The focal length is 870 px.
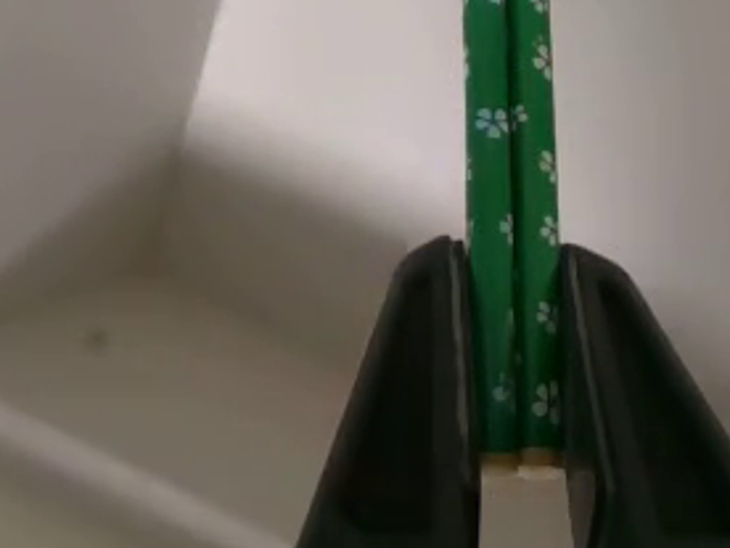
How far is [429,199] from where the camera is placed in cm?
34.6

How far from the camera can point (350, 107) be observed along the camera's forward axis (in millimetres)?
348

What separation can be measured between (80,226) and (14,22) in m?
0.09

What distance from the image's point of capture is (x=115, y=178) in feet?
1.11

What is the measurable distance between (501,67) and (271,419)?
19.4cm

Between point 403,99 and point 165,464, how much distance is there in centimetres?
16.4

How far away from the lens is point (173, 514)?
247 millimetres

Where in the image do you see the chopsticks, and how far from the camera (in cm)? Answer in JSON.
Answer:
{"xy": [503, 59], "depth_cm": 13.9}

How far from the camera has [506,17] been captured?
5.59 inches

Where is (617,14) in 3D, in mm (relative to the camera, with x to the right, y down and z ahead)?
(91, -93, 305)

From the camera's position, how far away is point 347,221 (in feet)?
1.17

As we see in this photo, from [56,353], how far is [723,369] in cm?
24.4

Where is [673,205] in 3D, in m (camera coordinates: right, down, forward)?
(0.116, -0.026, 0.316)

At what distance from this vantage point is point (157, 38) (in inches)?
12.87

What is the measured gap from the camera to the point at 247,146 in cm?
36.6

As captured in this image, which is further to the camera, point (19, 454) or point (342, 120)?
point (342, 120)

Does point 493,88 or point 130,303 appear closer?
point 493,88
